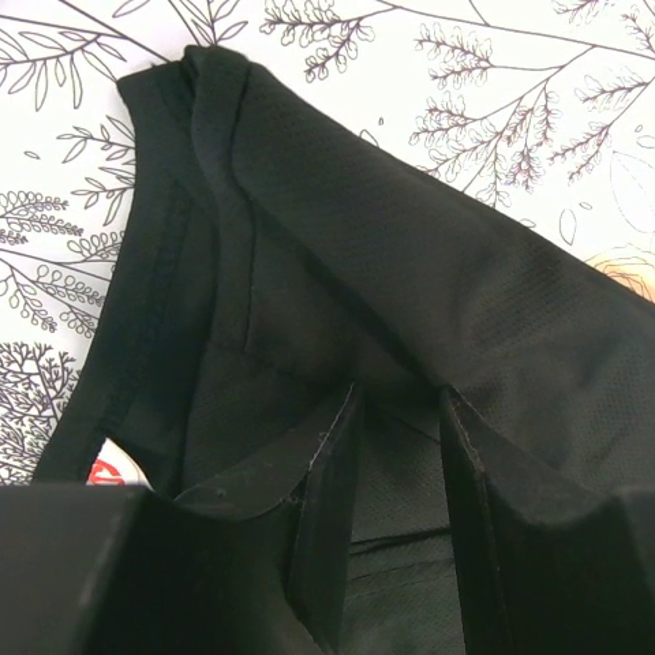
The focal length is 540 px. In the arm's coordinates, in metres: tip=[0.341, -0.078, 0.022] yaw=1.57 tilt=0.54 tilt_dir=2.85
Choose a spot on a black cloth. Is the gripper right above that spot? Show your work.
Black cloth: at (295, 265)
Where the gripper would land: (395, 394)
Error right in the image: about -0.025 m
Error up in the image: about 0.038 m
Image right, in the arm's axes = (cos(yaw), sin(yaw)) = (cos(1.57), sin(1.57)) = (0.001, 1.000)
Image up, in the arm's axes = (-sin(yaw), cos(yaw)) = (-1.000, 0.001)
Move = error right * image right + error up * image up = -0.025 * (0.001, 1.000) + 0.038 * (-1.000, 0.001) = (-0.038, -0.025) m
Target = tip + move = (0.341, -0.078) + (-0.038, -0.025) = (0.303, -0.103) m
Length of the move = sqrt((-0.038)^2 + (-0.025)^2) = 0.045 m
Lined up (within 0.02 m)? 0.045 >= 0.02, so no
